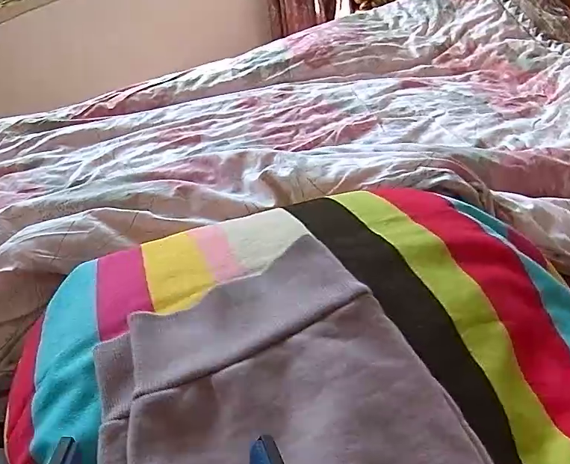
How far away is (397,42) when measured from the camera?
1.256 m

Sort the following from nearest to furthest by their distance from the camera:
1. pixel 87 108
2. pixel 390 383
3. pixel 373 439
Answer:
1. pixel 373 439
2. pixel 390 383
3. pixel 87 108

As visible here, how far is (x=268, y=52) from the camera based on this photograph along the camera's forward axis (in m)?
1.264

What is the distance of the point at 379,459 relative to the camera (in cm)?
18.6

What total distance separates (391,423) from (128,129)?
96.2cm

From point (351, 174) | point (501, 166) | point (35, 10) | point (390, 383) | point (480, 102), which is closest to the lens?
point (390, 383)

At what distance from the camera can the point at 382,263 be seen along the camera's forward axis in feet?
1.041

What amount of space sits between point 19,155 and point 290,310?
978mm

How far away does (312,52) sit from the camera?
1217mm

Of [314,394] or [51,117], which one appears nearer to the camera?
[314,394]

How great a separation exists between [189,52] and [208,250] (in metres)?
1.662

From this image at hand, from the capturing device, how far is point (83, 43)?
1617 millimetres

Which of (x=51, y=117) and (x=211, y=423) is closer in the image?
(x=211, y=423)

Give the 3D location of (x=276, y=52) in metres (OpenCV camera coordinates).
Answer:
(-0.001, -0.511, 1.255)

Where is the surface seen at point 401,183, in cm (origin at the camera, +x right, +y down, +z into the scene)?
(14.6, -6.4, 56.5)

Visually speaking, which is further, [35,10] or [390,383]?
[35,10]

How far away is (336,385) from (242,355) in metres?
0.053

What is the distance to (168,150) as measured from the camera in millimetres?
875

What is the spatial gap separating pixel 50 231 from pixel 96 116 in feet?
2.174

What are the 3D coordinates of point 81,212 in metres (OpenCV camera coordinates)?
(-0.271, -0.033, 0.583)

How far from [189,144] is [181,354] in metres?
0.701

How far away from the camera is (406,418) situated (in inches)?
7.89

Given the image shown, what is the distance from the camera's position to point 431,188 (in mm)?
561
